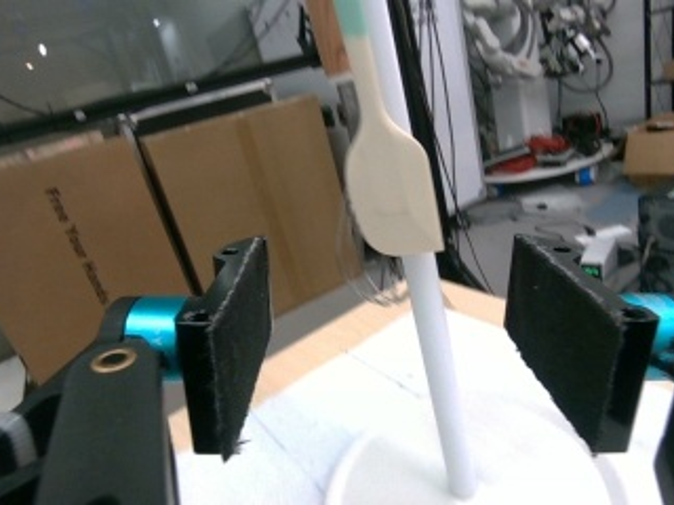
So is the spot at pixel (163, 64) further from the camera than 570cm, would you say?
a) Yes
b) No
b
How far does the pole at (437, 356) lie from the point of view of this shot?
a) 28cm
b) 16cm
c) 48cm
a
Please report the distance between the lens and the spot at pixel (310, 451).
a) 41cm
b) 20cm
a
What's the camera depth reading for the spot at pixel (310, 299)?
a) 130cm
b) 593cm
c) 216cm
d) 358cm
c
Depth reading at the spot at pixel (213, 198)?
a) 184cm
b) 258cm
a
